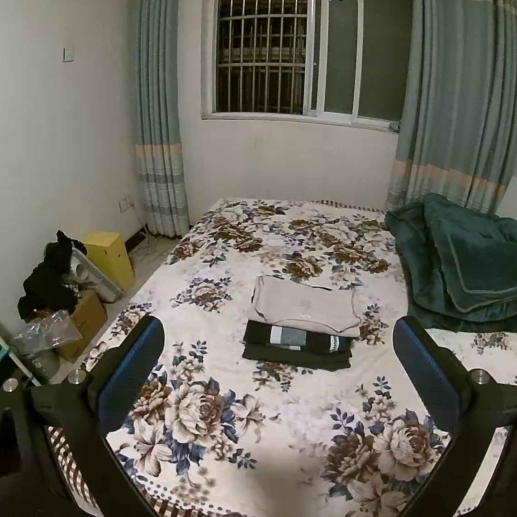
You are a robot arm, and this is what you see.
The length of the beige garment near x=286, y=303 is about 30 cm.
Between the black garment near x=337, y=360 and the yellow box, the one closer to the camera is the black garment.
The distance between the lens and the beige garment near x=286, y=303 is 76 cm.
